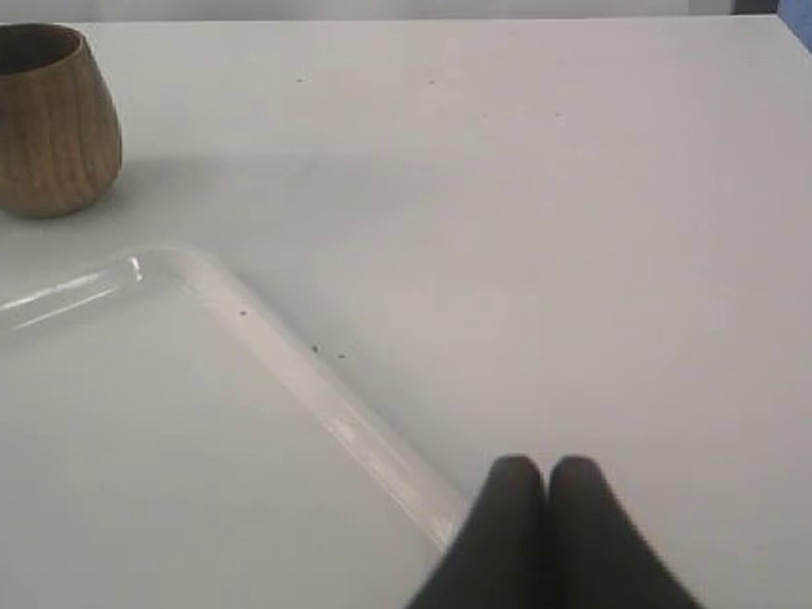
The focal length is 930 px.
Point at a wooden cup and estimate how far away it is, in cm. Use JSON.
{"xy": [27, 117], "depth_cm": 42.1}
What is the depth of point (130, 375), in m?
0.36
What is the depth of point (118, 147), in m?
0.47
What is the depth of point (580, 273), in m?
0.43
